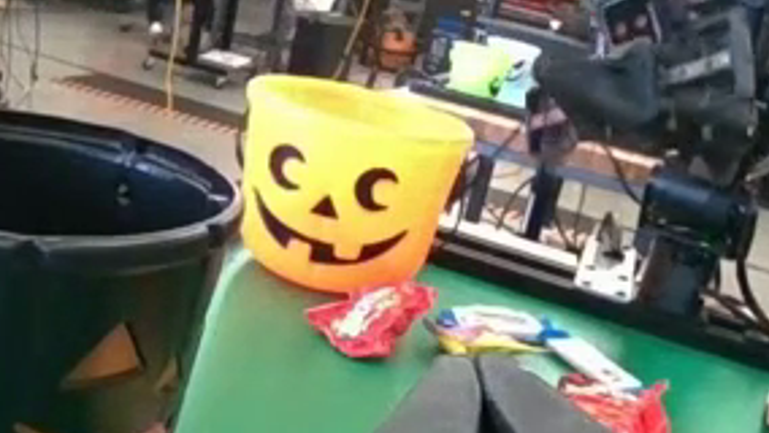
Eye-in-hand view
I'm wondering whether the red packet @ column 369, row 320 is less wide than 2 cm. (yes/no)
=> No
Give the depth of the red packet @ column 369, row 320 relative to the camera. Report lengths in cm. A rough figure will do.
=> 58 cm
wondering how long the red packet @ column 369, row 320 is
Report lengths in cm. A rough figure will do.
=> 8 cm
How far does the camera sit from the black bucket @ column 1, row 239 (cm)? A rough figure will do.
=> 27 cm
